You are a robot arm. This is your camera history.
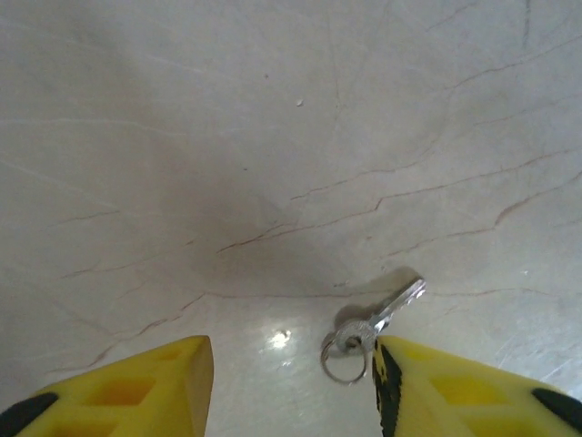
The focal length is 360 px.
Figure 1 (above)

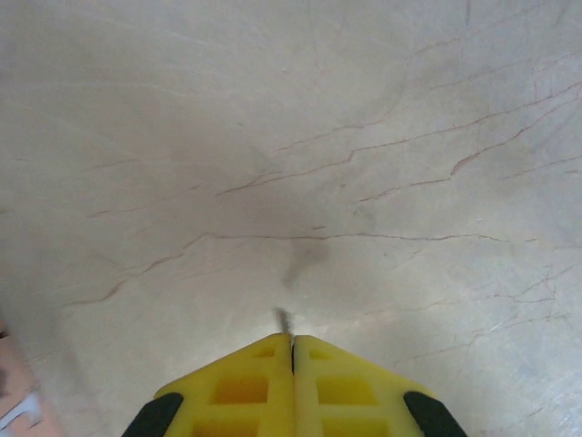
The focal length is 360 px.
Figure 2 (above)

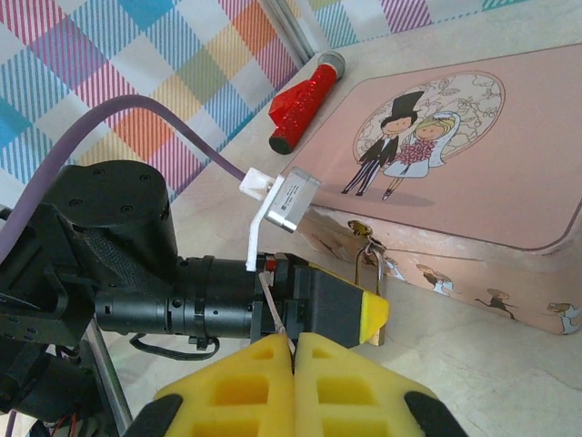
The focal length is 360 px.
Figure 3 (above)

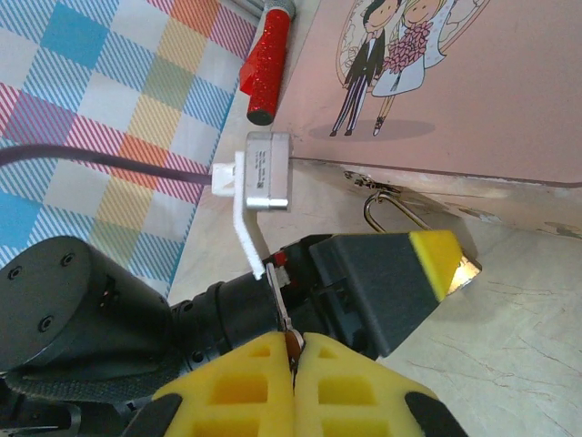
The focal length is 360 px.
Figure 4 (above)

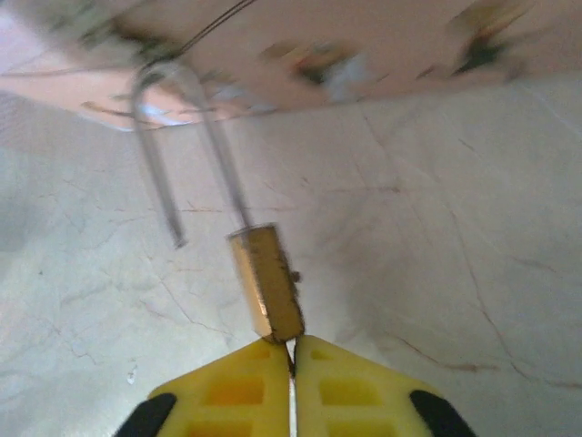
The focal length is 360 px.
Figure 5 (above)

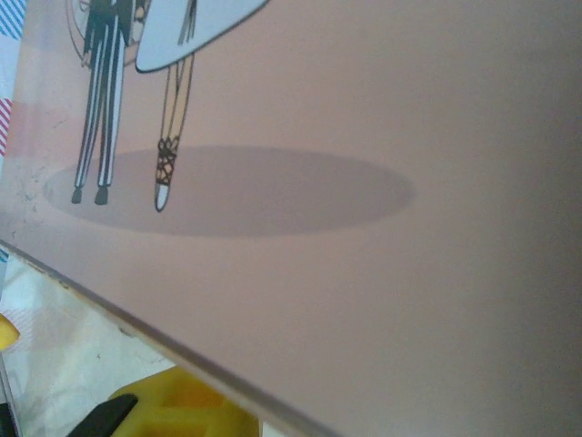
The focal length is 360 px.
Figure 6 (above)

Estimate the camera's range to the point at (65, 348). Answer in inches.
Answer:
12.7
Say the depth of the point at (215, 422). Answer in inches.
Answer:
2.2
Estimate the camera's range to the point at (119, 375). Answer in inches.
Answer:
9.5
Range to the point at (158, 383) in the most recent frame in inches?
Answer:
2.6
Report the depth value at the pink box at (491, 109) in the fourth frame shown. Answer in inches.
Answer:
5.1
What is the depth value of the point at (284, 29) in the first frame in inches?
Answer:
3.6
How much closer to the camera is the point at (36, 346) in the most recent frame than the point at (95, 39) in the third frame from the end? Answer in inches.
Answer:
10.9
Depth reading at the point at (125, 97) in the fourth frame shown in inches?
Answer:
27.3
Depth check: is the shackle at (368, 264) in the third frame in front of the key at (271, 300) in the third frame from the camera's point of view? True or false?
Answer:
False
